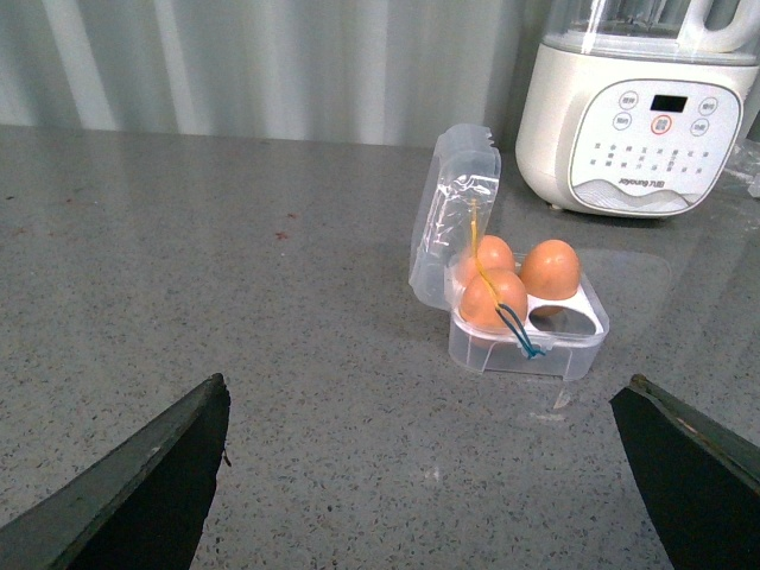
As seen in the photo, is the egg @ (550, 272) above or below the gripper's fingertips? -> above
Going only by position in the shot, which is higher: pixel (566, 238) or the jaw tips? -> pixel (566, 238)
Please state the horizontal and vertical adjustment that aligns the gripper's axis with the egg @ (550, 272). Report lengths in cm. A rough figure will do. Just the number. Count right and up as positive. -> [11, -8]
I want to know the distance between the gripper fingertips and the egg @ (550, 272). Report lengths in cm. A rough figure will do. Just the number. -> 25
